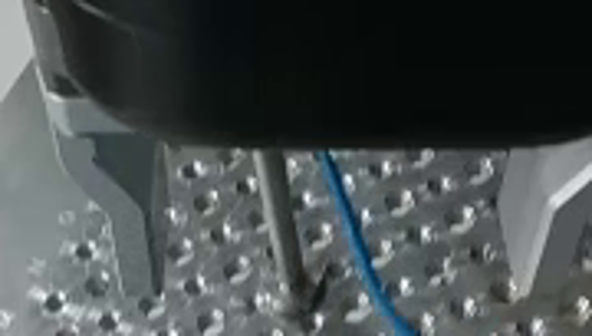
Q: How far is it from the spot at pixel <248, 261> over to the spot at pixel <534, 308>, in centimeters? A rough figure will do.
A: 9
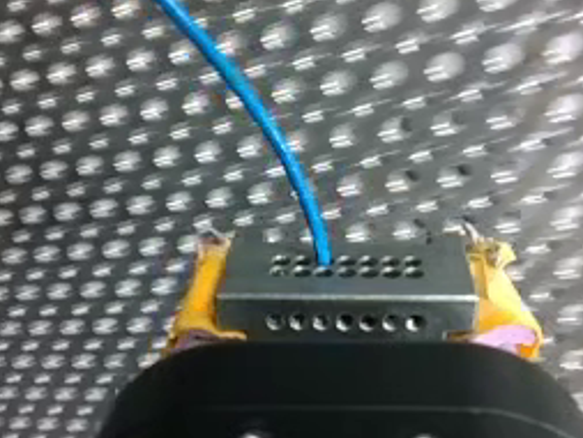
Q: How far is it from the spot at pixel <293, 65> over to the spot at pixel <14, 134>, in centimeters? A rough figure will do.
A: 14
